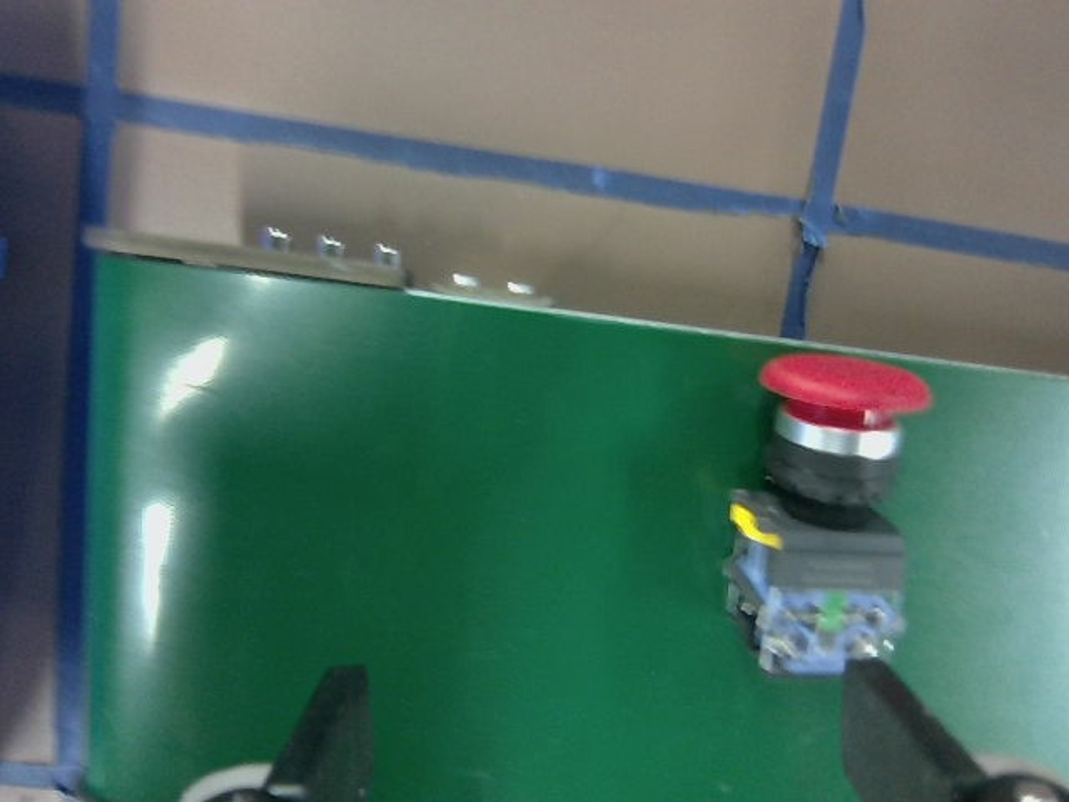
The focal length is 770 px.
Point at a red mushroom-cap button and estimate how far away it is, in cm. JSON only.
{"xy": [832, 391], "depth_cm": 20.3}
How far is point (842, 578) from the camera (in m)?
0.205
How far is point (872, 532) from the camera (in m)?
0.206
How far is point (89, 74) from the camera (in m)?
0.251
